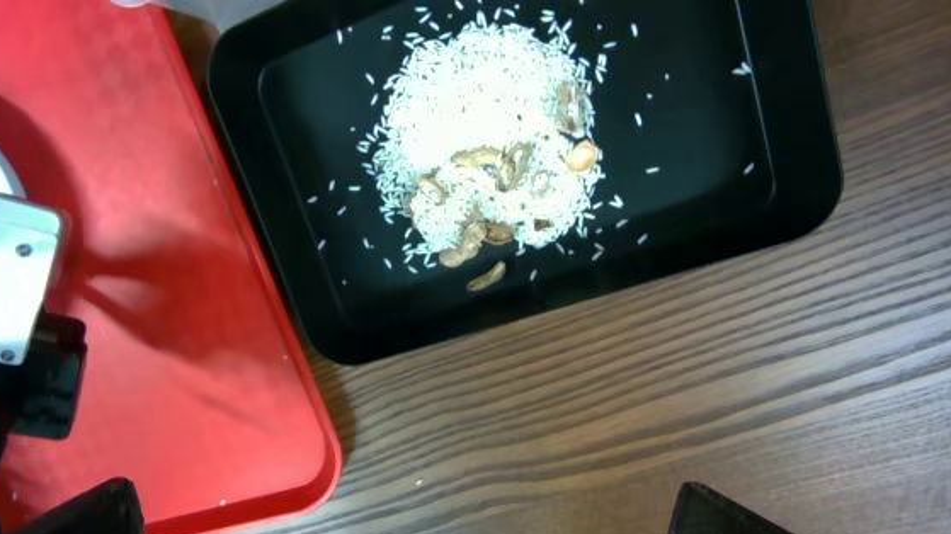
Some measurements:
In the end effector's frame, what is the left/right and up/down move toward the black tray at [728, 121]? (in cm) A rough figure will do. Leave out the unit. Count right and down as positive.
[16, -4]

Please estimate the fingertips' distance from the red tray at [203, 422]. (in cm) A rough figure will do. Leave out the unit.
32

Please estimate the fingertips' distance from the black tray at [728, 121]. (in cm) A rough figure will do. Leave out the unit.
28

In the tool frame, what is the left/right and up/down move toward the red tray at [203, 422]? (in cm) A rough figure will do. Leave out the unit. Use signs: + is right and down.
[-14, 16]

